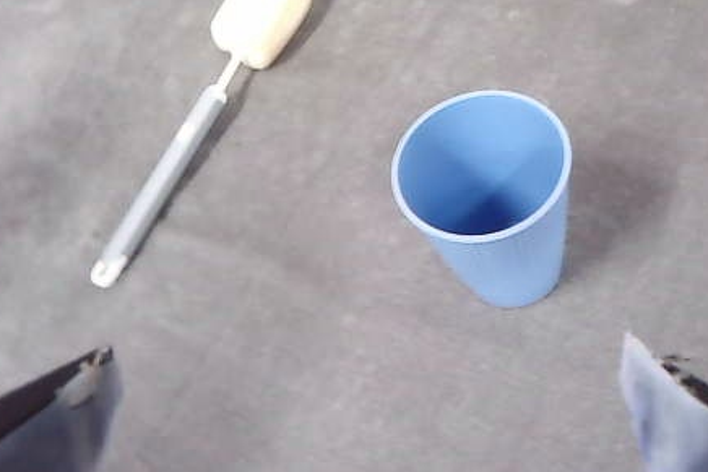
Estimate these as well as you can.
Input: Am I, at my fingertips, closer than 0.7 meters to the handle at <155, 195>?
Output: Yes
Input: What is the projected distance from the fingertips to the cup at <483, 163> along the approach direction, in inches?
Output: Approximately 10.3 inches
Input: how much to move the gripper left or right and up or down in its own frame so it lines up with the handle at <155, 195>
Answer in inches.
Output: 6.2 inches left; 3.7 inches down
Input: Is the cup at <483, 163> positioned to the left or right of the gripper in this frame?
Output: Right
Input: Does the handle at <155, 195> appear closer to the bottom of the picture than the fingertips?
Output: No
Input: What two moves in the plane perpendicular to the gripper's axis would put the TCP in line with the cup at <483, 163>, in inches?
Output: 2.2 inches right; 1.5 inches down
